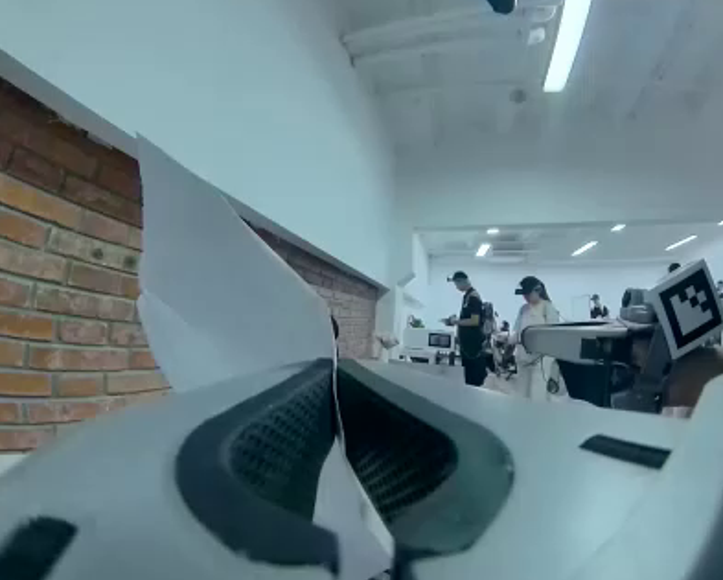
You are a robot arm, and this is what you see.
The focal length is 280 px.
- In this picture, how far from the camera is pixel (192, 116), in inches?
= 19.6
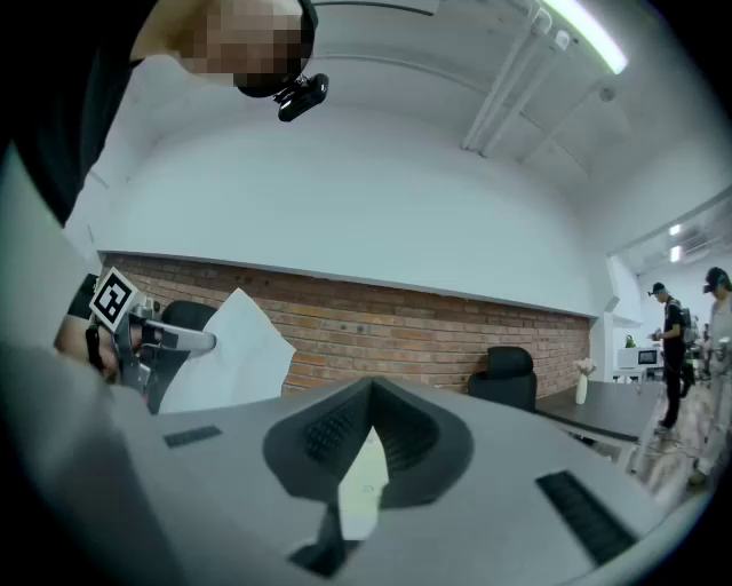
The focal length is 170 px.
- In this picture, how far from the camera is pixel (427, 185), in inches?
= 39.2
